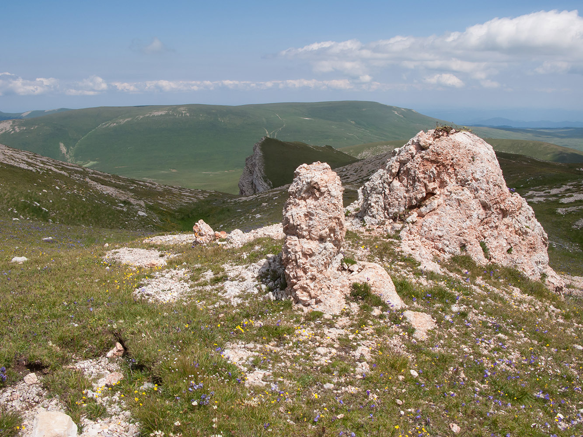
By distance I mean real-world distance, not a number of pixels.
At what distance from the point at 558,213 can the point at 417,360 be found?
4800 centimetres

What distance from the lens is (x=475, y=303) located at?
44.2 feet

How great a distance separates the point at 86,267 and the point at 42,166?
5394 cm

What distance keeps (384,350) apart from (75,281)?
12.1 m

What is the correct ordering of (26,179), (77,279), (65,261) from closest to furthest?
(77,279)
(65,261)
(26,179)

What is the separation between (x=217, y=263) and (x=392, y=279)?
8.30m

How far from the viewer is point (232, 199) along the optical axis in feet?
229

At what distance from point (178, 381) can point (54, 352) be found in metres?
3.51

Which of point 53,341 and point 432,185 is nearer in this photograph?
point 53,341

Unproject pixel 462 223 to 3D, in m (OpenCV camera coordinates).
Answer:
(9.03, 0.24, 17.19)

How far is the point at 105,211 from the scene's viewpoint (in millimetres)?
48844

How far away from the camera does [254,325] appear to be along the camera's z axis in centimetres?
1090

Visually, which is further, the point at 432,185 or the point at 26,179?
the point at 26,179

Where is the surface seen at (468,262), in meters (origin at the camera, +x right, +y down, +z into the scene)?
(8.99, 2.24, 16.52)

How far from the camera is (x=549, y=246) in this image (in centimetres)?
3588

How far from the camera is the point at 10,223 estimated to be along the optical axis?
101 feet

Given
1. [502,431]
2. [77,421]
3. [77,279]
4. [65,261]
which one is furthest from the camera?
[65,261]

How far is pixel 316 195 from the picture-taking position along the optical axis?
12.9 m

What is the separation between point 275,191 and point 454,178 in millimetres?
51842

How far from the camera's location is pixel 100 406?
7.17 meters

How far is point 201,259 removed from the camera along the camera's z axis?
54.7ft

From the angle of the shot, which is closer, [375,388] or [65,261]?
[375,388]

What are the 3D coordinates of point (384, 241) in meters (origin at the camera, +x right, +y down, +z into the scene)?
(4.91, 1.23, 17.09)
